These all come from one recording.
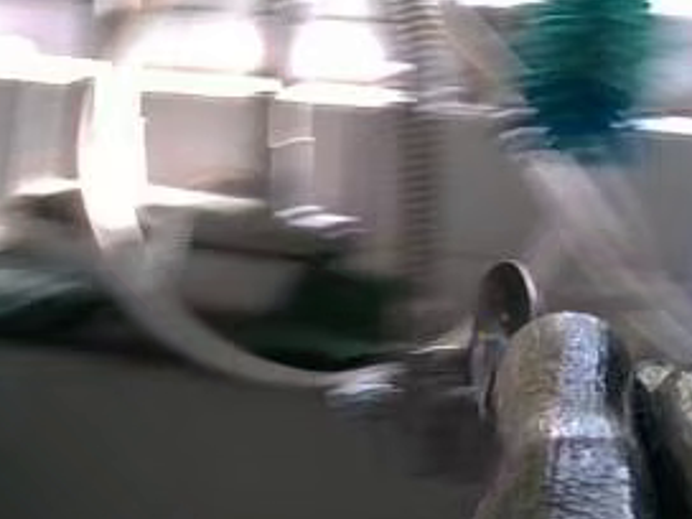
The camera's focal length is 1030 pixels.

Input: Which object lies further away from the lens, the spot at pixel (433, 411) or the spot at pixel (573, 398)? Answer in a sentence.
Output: Of the spot at pixel (433, 411) and the spot at pixel (573, 398), the one farther from the camera is the spot at pixel (433, 411).
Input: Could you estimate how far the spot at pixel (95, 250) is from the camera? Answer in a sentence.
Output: The camera is separated from the spot at pixel (95, 250) by 54.4 centimeters.
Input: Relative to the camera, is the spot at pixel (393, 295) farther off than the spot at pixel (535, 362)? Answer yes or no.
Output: yes
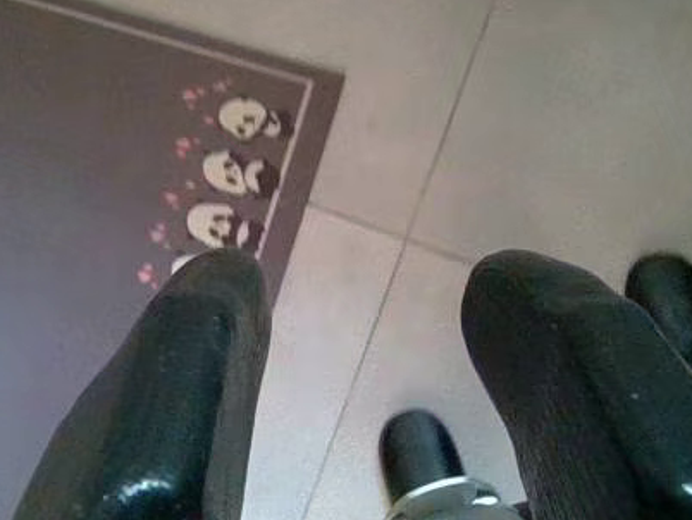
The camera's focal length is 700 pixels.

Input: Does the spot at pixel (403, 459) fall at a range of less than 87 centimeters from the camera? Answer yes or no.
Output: yes
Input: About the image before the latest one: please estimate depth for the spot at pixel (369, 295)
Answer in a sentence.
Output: The z-distance from the camera to the spot at pixel (369, 295) is 56.0 centimeters.
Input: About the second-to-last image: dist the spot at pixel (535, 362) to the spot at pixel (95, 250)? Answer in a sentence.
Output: Between the spot at pixel (535, 362) and the spot at pixel (95, 250), the distance is 48.2 centimeters.
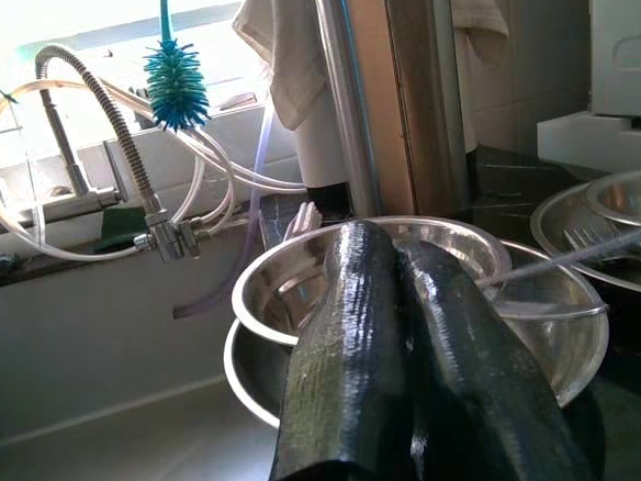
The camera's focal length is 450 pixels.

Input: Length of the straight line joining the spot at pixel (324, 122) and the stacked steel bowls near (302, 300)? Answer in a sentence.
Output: The real-world distance between the spot at pixel (324, 122) and the stacked steel bowls near (302, 300) is approximately 27.3 centimeters.
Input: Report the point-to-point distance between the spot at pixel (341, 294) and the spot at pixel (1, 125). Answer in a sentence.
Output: A string stretched from the spot at pixel (341, 294) to the spot at pixel (1, 125) would measure 61.5 centimeters.
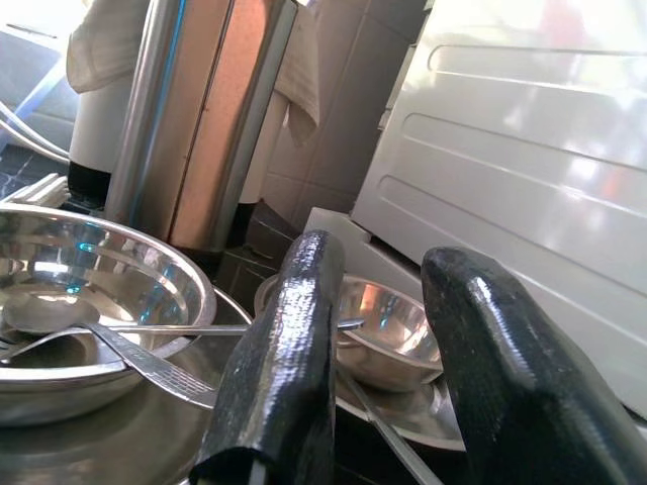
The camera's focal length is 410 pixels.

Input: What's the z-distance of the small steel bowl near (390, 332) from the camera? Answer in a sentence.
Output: From the lens, the small steel bowl near (390, 332) is about 31.1 centimeters away.
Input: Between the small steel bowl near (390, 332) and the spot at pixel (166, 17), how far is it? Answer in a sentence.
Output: From the spot at pixel (166, 17) to the small steel bowl near (390, 332) it is 29.5 centimeters.
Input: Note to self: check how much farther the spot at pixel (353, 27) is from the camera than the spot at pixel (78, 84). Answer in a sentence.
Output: Taking the spot at pixel (78, 84) as the reference, the spot at pixel (353, 27) is farther away by 27.8 centimeters.
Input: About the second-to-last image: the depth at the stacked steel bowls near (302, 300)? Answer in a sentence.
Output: Looking through the camera, the stacked steel bowls near (302, 300) are about 26.2 centimeters away.
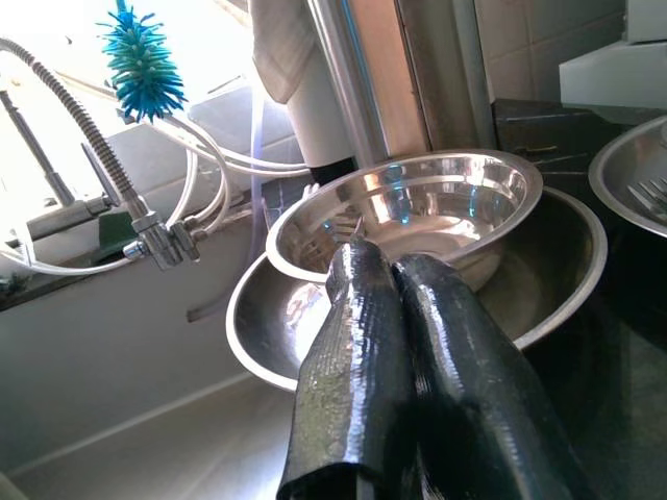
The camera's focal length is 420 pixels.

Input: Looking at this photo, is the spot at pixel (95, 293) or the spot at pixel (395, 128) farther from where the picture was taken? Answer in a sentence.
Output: From the camera's viewpoint, the farther of the spot at pixel (95, 293) and the spot at pixel (395, 128) is the spot at pixel (95, 293).
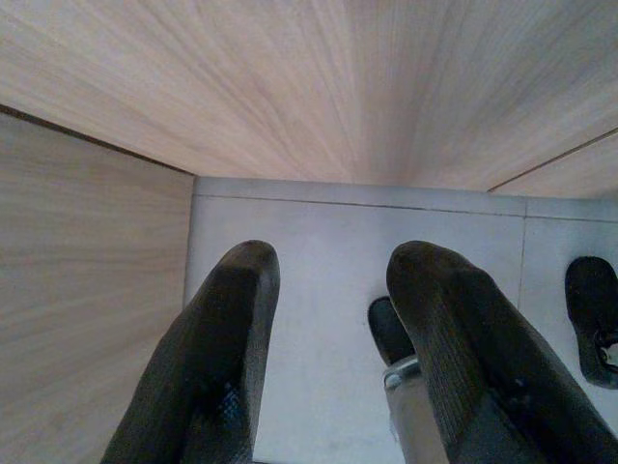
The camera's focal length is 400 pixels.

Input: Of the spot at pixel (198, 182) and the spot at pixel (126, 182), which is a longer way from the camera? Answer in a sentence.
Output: Of the spot at pixel (198, 182) and the spot at pixel (126, 182), the one with the larger depth is the spot at pixel (198, 182).
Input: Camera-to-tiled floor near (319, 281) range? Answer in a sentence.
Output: The tiled floor near (319, 281) sits 69.2 centimeters from the camera.
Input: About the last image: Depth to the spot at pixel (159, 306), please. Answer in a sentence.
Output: Looking through the camera, the spot at pixel (159, 306) is about 64.3 centimeters away.
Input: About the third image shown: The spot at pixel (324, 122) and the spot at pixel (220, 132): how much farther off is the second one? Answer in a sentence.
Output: The range offset of the spot at pixel (220, 132) beyond the spot at pixel (324, 122) is 10.7 centimeters.
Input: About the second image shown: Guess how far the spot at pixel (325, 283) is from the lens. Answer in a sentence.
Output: Looking through the camera, the spot at pixel (325, 283) is about 65.4 centimeters away.
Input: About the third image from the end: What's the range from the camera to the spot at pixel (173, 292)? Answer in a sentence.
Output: Judging by eye, the spot at pixel (173, 292) is 22.3 centimeters from the camera.
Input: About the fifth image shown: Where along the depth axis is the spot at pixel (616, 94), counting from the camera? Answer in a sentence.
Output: The depth of the spot at pixel (616, 94) is 44.5 centimeters.
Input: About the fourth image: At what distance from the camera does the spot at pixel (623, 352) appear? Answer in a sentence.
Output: The range from the camera to the spot at pixel (623, 352) is 31.0 centimeters.
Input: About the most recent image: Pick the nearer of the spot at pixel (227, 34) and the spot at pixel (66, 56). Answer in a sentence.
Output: In the comparison between the spot at pixel (227, 34) and the spot at pixel (66, 56), the closer to the camera is the spot at pixel (227, 34).
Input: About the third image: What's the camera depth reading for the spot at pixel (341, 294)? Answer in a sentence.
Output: The depth of the spot at pixel (341, 294) is 6.9 centimeters.
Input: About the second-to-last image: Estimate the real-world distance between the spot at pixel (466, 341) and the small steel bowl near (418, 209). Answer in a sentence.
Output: The segment joining the spot at pixel (466, 341) and the small steel bowl near (418, 209) has a length of 21.4 centimeters.
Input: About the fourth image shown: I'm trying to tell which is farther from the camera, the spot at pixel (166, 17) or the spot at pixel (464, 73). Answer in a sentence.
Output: Checking the spot at pixel (166, 17) against the spot at pixel (464, 73), the farther from the camera turns out to be the spot at pixel (464, 73).
